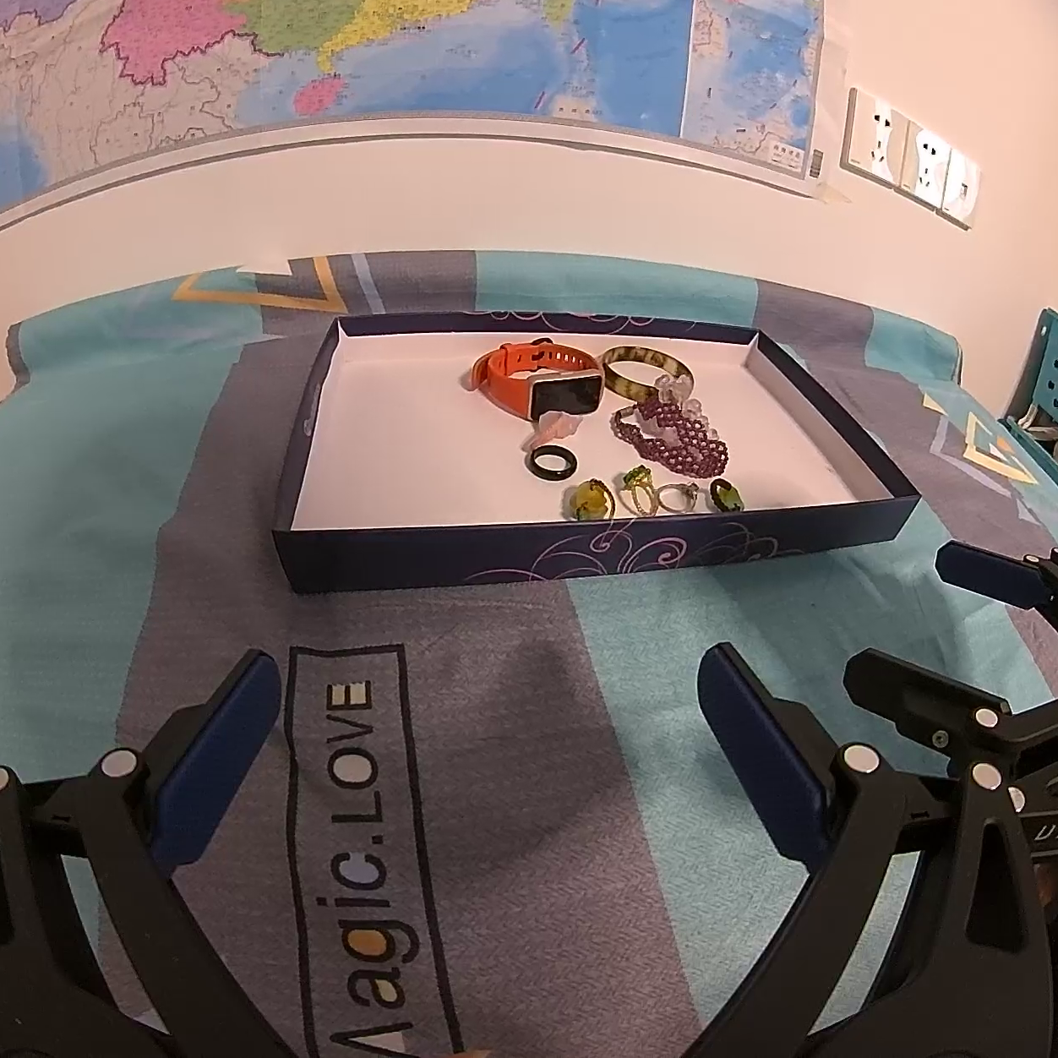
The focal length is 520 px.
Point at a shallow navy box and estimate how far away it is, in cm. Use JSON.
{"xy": [406, 483], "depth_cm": 22.9}
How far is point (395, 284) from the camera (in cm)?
36.3
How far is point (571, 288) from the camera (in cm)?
38.1
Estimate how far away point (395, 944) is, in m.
0.097
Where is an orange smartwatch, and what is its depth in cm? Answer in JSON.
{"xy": [569, 380], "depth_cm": 25.9}
